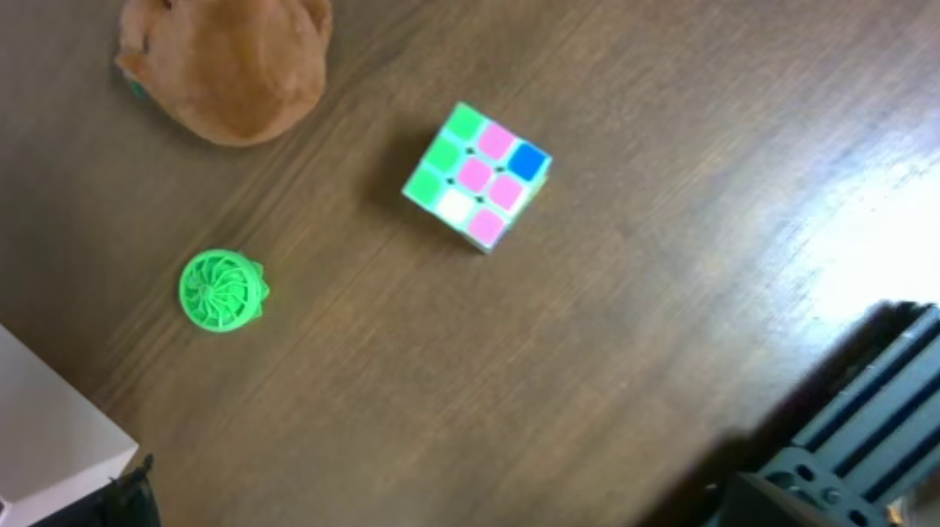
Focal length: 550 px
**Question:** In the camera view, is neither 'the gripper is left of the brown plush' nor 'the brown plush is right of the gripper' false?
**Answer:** No.

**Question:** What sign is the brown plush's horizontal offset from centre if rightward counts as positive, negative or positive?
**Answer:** Negative.

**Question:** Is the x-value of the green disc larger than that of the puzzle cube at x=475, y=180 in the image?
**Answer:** No.

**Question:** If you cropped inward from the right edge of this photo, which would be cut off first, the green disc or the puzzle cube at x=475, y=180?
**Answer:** The puzzle cube.

